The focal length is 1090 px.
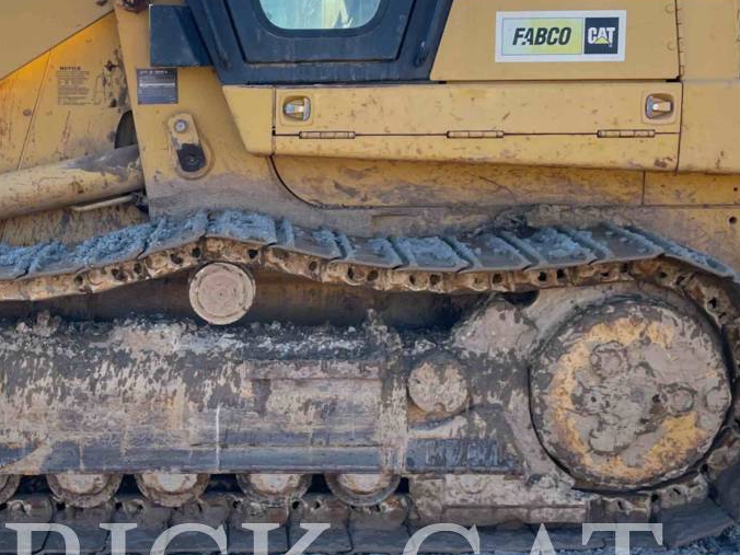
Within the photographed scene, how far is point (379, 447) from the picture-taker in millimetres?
3696

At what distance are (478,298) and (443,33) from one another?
902mm

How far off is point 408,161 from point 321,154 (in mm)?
317

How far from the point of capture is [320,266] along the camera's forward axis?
353 centimetres

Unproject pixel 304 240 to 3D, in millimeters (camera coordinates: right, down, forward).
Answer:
(-212, -121, 3540)

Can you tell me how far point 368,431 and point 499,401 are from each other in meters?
0.45

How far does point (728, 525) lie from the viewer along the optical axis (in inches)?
151

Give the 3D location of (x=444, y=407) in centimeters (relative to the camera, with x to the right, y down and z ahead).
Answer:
(24, 43, 371)

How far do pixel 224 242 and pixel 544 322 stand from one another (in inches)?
43.5

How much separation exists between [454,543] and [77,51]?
214 centimetres

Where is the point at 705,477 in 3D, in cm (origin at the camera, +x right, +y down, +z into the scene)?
(112, 68, 392)

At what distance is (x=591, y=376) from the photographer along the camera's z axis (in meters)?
3.74

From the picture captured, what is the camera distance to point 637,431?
3.79 meters

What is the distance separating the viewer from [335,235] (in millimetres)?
3673

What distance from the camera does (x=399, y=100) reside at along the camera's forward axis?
3.58 meters

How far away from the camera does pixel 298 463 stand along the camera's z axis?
365cm

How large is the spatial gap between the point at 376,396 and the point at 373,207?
66 cm

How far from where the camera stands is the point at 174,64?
3.57 m
